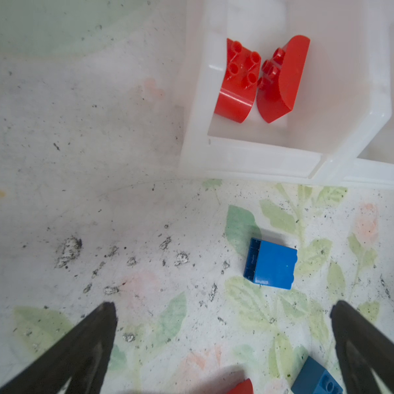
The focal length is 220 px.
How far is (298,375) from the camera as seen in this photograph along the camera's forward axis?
0.188 meters

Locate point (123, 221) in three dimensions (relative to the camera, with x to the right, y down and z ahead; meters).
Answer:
(-0.046, 0.015, 0.152)

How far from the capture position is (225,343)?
0.170 m

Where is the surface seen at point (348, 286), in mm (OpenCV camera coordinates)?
(157, 86, 212)

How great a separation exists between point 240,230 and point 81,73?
0.486ft

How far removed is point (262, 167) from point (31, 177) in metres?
0.138

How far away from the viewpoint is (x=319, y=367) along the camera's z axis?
18.1 centimetres

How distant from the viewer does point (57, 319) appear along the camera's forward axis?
14.1 cm

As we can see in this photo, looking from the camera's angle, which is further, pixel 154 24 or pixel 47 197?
pixel 154 24

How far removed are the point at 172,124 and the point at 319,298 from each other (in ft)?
0.645

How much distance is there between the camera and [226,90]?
15.9 centimetres

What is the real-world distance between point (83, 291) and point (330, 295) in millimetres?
211

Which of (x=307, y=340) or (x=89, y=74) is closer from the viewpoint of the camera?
(x=89, y=74)

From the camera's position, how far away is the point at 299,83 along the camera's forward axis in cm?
16.1

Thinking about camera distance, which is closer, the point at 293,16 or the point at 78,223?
the point at 78,223

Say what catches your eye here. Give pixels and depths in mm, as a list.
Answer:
- blue brick [270,264]: 168 mm

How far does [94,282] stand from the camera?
146 mm

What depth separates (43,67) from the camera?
0.143 m
